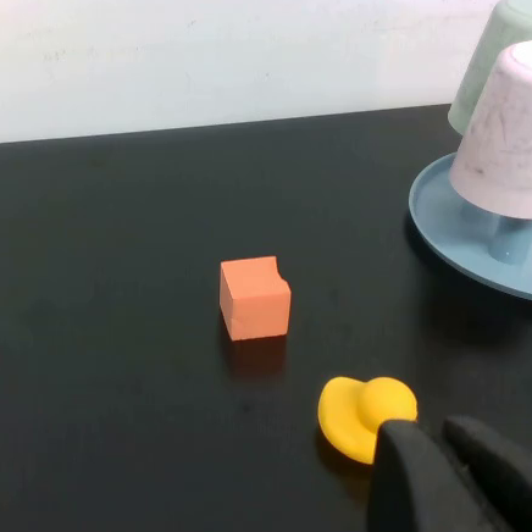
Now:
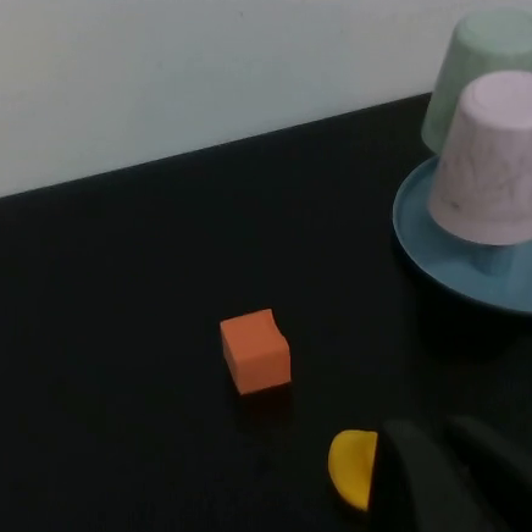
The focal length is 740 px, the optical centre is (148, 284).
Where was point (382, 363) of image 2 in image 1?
[384, 326]
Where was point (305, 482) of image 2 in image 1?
[291, 425]
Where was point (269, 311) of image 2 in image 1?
[273, 259]
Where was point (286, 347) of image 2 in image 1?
[287, 291]
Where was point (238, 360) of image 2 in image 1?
[236, 299]
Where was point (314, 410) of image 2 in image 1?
[307, 361]
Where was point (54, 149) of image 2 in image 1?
[71, 98]
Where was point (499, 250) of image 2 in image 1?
[518, 233]
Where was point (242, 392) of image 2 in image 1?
[234, 338]
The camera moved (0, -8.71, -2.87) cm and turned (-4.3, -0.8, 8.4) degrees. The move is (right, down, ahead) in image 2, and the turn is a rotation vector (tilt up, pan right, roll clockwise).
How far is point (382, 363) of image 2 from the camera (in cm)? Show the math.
In image 1: (384, 326)
Lens distortion: small
With the camera's turn undone = (384, 326) rotated by (4.3, 0.8, -8.4) degrees = (395, 235)
Disparity in y = 235 − 363 = -128 px
Pixels from centre = 235 − 284 = -49 px
Depth = (focal length × move down − pixels from centre × move ahead) ÷ disparity = (740 × (-8.71) − (-49) × (-2.87)) ÷ (-128) = (-6445.4 − 140.63) ÷ (-128) = -6586.03 ÷ (-128) = 51.5 cm
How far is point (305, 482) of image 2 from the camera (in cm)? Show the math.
In image 1: (291, 425)
Lens distortion: small
With the camera's turn undone = (291, 425) rotated by (4.3, 0.8, -8.4) degrees = (315, 346)
Disparity in y = 346 − 482 = -136 px
Pixels from centre = 346 − 284 = 62 px
Depth = (focal length × move down − pixels from centre × move ahead) ÷ disparity = (740 × (-8.71) − 62 × (-2.87)) ÷ (-136) = (-6445.4 − (-177.94)) ÷ (-136) = -6267.46 ÷ (-136) = 46.1 cm
